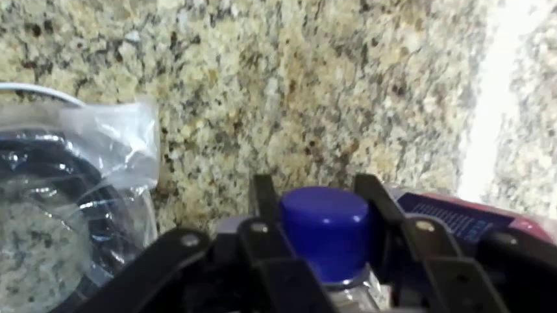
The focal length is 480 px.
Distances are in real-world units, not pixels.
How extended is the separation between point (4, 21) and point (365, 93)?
216 mm

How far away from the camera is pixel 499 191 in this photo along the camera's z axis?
1.189ft

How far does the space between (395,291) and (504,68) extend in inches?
10.52

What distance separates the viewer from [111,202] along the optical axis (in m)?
0.25

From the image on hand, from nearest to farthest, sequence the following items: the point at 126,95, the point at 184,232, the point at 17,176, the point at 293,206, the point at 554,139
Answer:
the point at 184,232 → the point at 293,206 → the point at 17,176 → the point at 126,95 → the point at 554,139

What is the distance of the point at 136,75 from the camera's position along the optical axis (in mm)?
266

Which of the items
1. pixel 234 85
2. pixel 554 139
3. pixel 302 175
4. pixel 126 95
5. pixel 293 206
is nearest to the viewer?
pixel 293 206

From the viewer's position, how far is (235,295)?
121 mm

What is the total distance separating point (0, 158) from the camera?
224 millimetres

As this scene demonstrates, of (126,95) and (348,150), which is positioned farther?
(348,150)

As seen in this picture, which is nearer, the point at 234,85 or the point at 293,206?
the point at 293,206

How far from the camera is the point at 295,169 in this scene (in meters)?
0.31

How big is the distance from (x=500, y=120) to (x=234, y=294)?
296 mm

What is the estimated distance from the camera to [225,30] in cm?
28.1

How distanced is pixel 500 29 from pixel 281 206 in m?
0.28

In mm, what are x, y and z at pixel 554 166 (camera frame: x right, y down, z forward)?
(204, 8, 378)

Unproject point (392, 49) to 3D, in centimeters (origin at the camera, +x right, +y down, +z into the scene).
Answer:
(7.3, -7.0, 32.1)

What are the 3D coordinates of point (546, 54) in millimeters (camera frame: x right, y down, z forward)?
(191, -73, 366)

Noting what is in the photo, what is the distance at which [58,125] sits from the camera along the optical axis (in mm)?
249

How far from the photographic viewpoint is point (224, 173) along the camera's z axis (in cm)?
29.0

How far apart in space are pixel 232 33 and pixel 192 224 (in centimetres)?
11.7

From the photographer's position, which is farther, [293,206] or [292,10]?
[292,10]

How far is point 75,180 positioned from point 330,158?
6.20 inches
